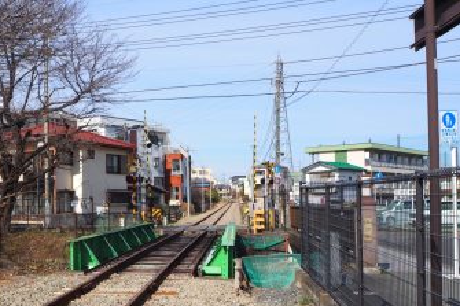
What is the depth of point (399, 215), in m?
5.688
